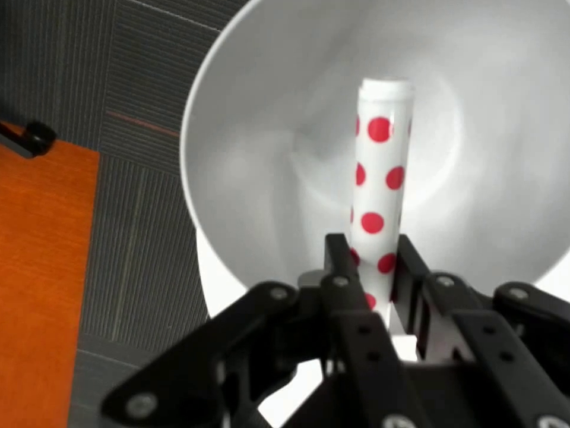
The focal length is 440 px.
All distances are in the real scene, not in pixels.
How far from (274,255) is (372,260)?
0.269 feet

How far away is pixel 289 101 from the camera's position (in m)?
0.219

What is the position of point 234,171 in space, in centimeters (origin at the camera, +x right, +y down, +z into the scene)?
(-2.5, -2.1, 21.2)

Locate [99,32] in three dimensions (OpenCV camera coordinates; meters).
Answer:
(-0.394, -0.385, 0.928)

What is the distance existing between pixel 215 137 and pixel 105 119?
922 millimetres

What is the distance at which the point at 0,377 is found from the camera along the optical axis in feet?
4.732

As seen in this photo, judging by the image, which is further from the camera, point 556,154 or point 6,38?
point 6,38

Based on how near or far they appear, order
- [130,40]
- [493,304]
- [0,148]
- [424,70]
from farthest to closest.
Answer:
[0,148] → [130,40] → [424,70] → [493,304]

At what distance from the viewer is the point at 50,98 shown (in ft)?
3.296

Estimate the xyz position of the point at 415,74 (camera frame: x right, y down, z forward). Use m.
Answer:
(0.064, -0.068, 0.213)

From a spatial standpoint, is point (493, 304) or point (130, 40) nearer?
point (493, 304)

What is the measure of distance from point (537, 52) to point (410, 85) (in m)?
0.081

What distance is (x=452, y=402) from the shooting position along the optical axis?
0.085 meters

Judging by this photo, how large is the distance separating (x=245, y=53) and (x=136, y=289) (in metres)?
1.165

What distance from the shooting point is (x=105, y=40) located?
3.064 feet

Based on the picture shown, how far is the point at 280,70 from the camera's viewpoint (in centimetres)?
20.2

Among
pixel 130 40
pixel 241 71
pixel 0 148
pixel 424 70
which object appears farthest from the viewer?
pixel 0 148

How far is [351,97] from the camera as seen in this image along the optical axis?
0.222 metres

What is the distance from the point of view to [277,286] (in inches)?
4.82

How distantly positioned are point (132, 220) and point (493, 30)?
1.070 meters

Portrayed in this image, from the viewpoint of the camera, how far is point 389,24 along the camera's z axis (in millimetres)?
197

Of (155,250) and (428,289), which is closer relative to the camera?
(428,289)

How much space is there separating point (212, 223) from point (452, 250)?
127 mm
